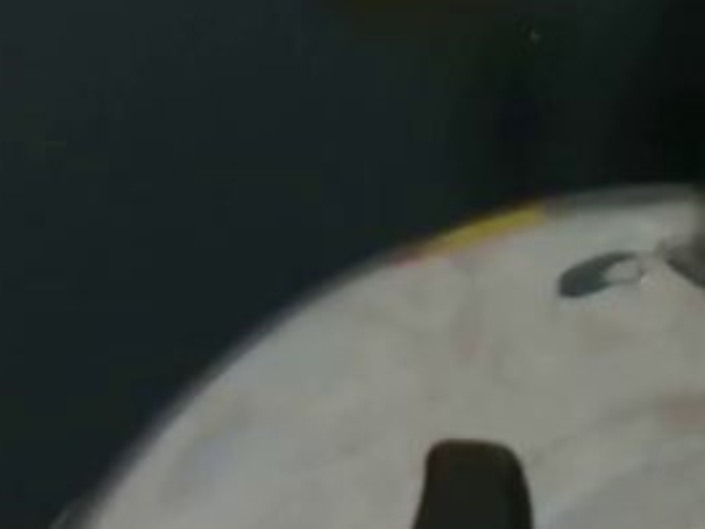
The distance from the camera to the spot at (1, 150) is 0.30 meters.
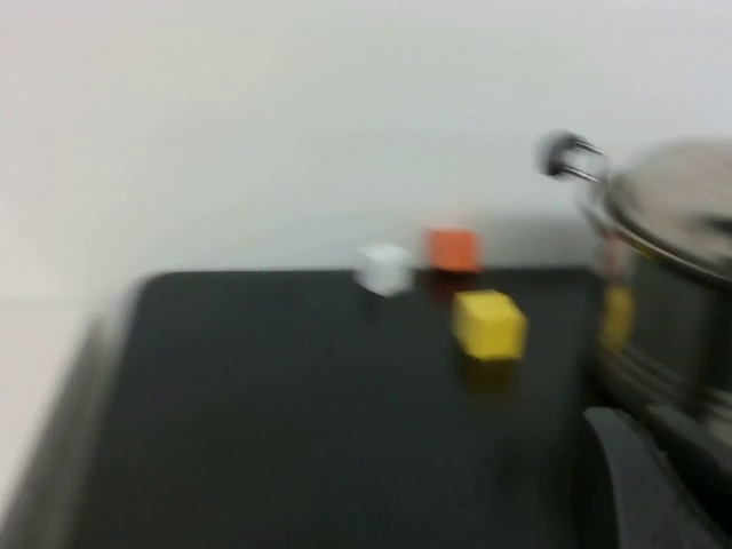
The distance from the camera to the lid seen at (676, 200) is 0.43 meters.
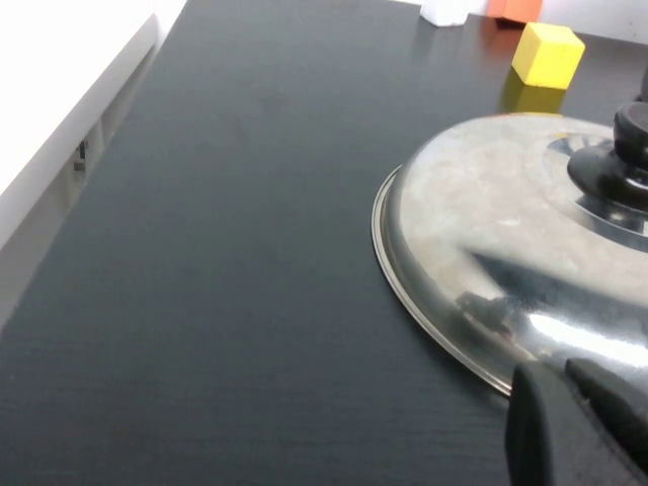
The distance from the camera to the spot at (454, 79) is 0.48 meters.
